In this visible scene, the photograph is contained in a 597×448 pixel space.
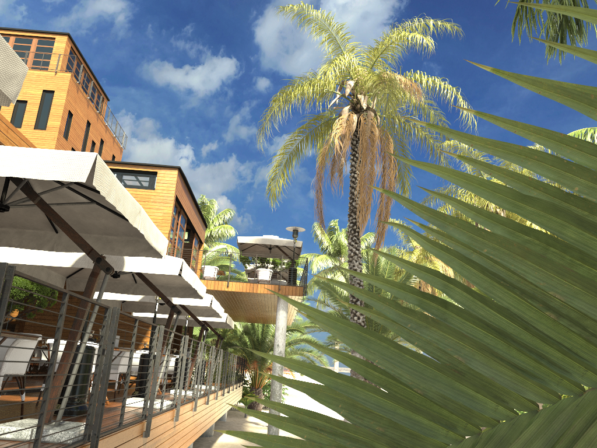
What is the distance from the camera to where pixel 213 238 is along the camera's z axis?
43640 millimetres

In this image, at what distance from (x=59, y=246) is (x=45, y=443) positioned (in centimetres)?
242

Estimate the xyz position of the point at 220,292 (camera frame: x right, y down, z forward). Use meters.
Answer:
(-2.65, 2.65, 17.49)

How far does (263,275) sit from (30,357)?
13.9 metres

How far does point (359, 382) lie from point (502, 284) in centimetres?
18

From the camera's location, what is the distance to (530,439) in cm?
34

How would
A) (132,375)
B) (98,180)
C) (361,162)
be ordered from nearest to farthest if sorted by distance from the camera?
(98,180) → (132,375) → (361,162)

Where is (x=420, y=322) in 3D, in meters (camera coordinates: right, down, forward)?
(0.11, 0.10, 0.46)

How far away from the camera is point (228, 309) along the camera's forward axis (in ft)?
73.7

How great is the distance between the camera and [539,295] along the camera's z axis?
0.38m

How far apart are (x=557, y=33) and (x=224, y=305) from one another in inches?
602

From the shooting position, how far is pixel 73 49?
30817 mm

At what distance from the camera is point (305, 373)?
559mm

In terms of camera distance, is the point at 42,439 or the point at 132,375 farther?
the point at 132,375

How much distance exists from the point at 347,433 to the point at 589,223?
33 cm

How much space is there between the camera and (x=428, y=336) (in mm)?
448

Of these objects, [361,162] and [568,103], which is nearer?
[568,103]

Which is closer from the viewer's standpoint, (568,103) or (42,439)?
(568,103)

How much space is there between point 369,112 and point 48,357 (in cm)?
1132

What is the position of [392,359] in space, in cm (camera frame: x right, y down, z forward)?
(8, 13, 47)

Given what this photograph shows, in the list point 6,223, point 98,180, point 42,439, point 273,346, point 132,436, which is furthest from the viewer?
point 273,346

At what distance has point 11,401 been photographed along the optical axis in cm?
657

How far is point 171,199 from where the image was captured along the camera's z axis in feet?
57.8
